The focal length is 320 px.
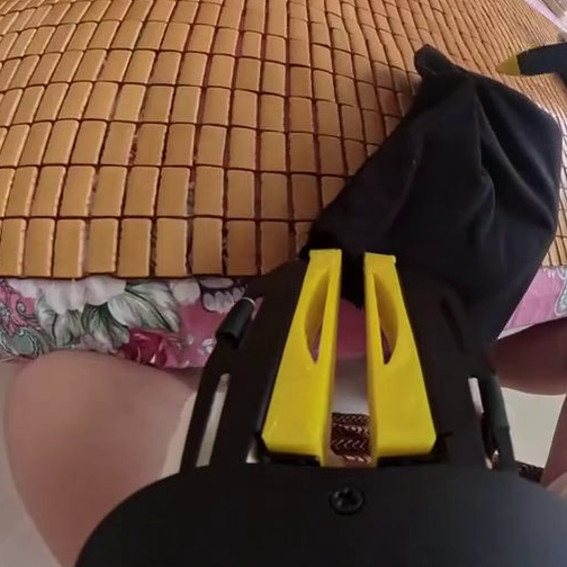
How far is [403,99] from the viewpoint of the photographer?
0.905 feet

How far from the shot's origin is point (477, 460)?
0.052 m

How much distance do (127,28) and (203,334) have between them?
27.9 centimetres

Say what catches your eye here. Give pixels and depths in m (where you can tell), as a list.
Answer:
- black long sleeve (457, 183)
- bamboo mat (153, 71): 0.222 m

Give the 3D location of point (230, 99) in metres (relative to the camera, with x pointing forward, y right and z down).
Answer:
(0.233, -0.050, -0.147)

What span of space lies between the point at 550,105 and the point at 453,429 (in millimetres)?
617

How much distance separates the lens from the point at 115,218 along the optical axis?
200 millimetres

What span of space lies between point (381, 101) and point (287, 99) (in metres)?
0.099

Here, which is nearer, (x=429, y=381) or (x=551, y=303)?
(x=429, y=381)

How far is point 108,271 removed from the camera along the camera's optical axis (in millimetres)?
193

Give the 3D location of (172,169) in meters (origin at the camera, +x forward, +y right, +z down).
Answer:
(0.212, -0.081, -0.077)

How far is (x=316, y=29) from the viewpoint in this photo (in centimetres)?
26.5

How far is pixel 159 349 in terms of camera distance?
0.221 m

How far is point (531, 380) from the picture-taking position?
410mm

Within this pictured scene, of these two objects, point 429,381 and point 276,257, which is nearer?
point 429,381

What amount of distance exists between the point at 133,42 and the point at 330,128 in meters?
0.200

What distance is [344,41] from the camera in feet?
0.889

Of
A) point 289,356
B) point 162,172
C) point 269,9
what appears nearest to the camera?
point 289,356
